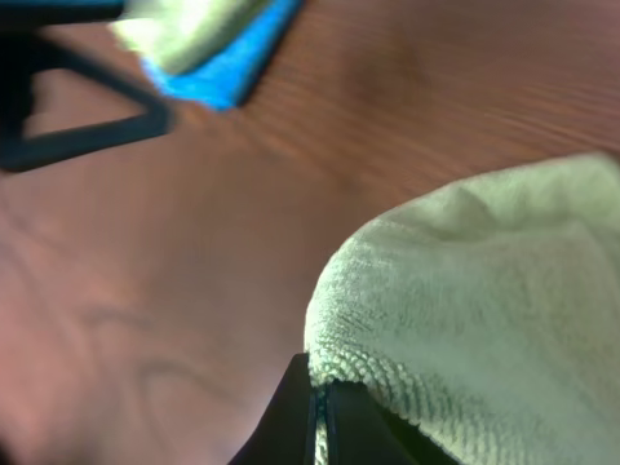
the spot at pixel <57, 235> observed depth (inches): 18.7
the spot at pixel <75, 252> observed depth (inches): 17.8
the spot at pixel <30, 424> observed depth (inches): 16.4
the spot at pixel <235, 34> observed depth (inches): 15.4
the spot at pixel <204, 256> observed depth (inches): 14.4
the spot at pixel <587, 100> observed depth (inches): 10.2
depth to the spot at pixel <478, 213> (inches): 9.9
